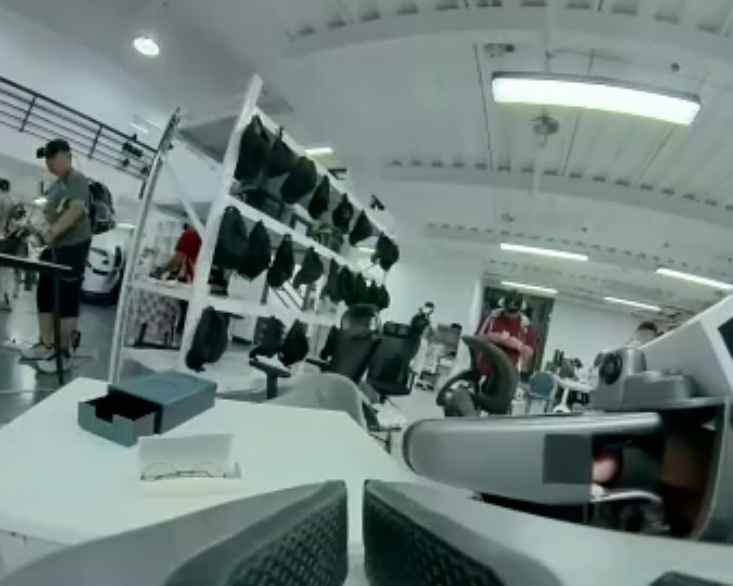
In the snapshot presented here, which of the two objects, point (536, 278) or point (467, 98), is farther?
point (536, 278)

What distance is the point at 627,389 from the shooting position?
13.6 centimetres

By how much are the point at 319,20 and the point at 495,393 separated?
2.428 metres

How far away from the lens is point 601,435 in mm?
99

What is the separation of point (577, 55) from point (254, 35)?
6.933 feet

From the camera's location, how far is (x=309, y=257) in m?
1.781

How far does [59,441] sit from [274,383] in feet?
3.899

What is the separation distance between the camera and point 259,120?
1.308m

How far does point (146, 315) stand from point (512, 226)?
489.9 centimetres

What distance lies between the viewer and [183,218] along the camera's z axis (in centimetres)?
168.8

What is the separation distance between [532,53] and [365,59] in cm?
115.8

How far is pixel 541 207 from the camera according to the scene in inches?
150.10

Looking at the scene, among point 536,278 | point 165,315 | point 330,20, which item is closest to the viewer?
point 330,20

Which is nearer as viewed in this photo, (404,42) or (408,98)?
(404,42)

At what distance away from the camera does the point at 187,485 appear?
423 mm

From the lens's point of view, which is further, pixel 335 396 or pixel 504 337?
pixel 504 337

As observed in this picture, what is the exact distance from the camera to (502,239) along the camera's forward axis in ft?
15.899

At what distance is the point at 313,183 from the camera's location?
161.3cm

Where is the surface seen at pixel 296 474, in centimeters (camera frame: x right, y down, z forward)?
(-13.2, 34.3, 55.8)

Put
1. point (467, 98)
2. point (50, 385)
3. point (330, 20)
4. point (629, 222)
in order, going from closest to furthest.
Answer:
point (50, 385)
point (330, 20)
point (467, 98)
point (629, 222)

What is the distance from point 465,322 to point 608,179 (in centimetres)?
300.2

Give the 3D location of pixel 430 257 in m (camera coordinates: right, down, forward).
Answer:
(1.068, -0.603, 5.433)

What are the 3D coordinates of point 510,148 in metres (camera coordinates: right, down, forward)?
(1.365, -1.380, 2.882)
